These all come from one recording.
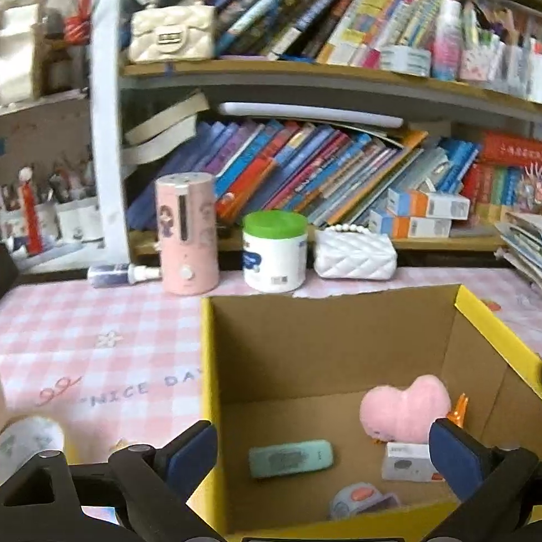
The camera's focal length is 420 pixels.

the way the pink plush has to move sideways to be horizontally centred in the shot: left.
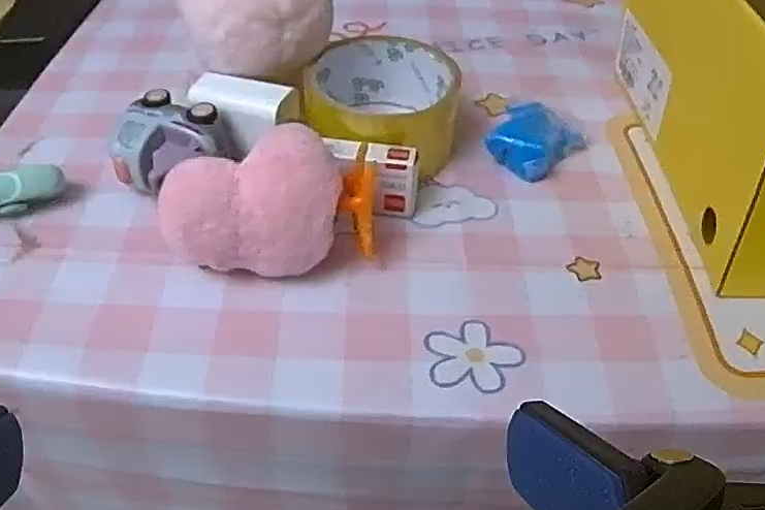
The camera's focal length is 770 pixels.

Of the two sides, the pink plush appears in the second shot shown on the left.
